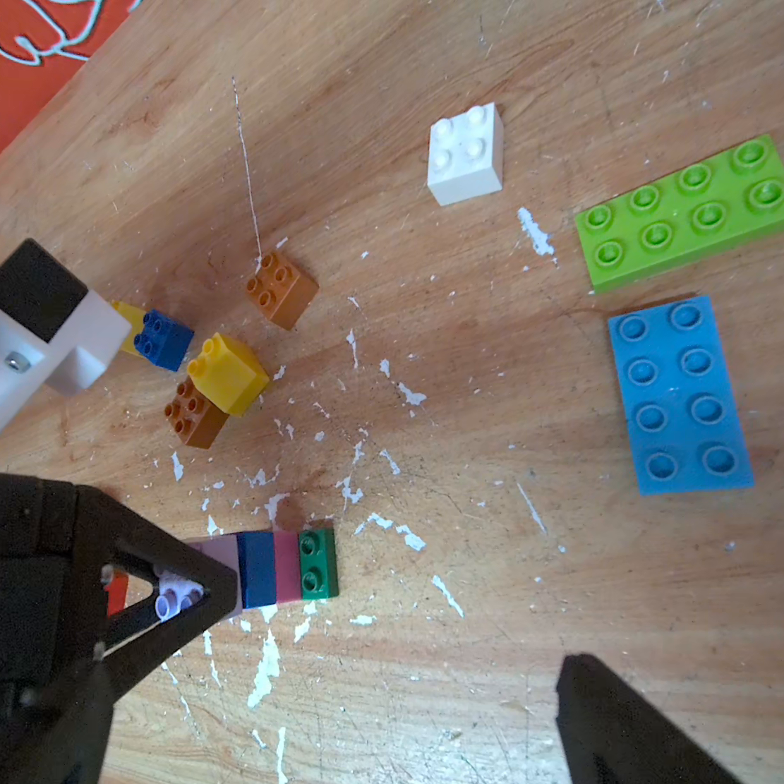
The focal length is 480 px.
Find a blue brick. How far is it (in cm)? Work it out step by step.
Position in the image: (687, 442)
Endpoints: (657, 307), (698, 490)
Span in the image = sqrt((698 - 657)^2 + (490 - 307)^2) = 188 px
Physical span ≈ 6.4 cm
Depth = focal length * physical span / span in the image = 480 * 6.4 / 188 = 16.3 cm
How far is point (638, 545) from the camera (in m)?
0.175
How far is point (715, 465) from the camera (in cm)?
16.0
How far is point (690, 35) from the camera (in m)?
0.198
